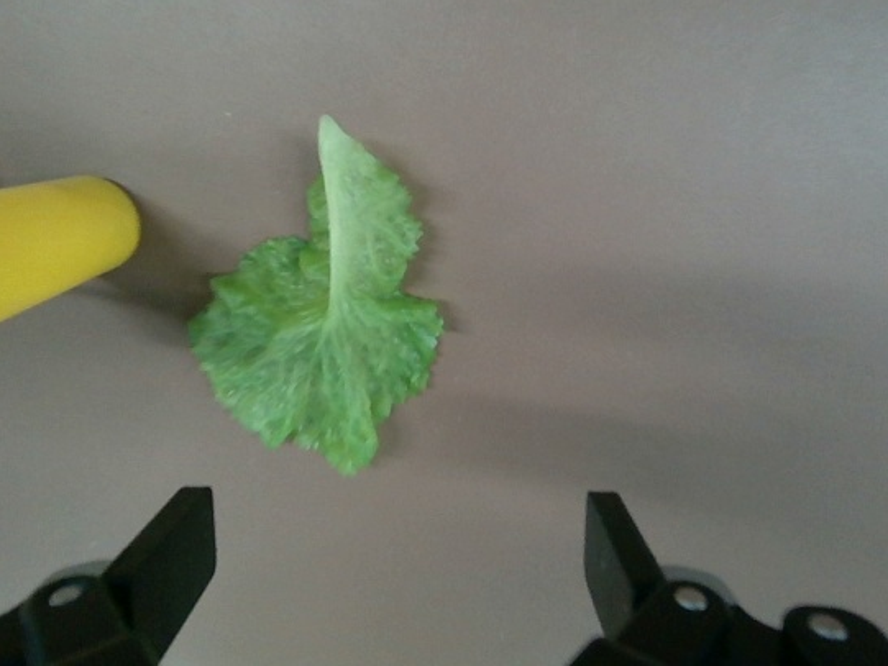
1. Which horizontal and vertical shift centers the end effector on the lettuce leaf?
left 2.1 in, then up 0.5 in
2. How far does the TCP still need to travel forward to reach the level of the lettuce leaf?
5.5 in
